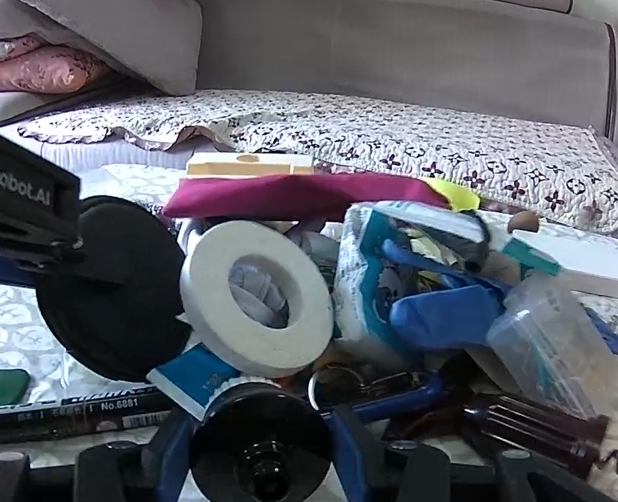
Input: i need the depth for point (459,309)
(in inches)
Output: about 6.4in
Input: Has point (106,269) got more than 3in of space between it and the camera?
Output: yes
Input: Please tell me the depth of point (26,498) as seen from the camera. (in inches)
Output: about 2.7in
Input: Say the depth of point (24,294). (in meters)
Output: about 0.221m
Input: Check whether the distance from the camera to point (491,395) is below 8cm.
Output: no
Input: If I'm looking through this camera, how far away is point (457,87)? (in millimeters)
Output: about 1123mm
